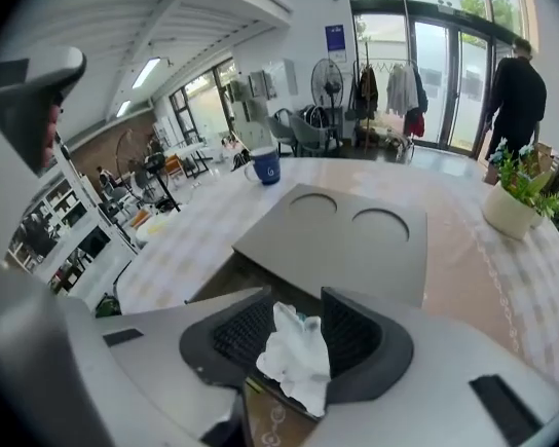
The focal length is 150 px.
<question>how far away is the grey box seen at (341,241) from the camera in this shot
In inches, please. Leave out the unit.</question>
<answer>7.6</answer>
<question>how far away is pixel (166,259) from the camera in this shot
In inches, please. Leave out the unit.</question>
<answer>11.6</answer>
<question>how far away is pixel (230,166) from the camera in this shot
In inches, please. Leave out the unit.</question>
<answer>146.4</answer>
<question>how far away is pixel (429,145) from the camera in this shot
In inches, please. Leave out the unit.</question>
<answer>80.5</answer>
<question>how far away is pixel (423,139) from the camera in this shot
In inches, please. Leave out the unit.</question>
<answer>80.5</answer>
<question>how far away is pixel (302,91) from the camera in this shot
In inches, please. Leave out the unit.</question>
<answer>93.0</answer>
